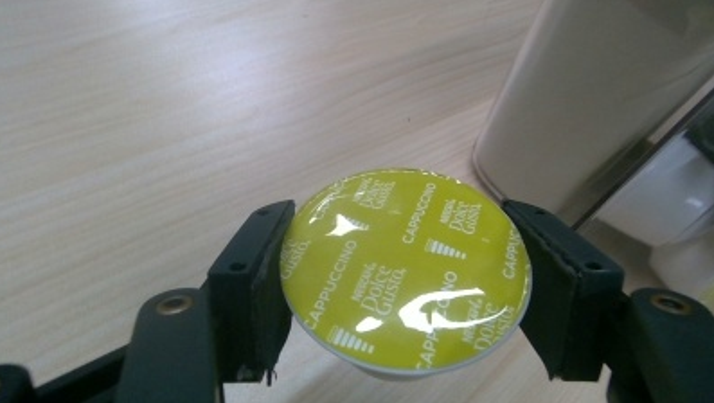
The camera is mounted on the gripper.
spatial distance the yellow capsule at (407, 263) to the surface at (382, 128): 18.5 cm
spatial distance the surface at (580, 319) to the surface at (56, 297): 18.6 cm
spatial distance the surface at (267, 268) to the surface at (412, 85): 24.1 cm
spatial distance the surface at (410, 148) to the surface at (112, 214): 16.6 cm
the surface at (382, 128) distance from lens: 25.2 cm
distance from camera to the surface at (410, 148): 24.5 cm
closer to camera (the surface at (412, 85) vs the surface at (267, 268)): The surface at (267, 268)
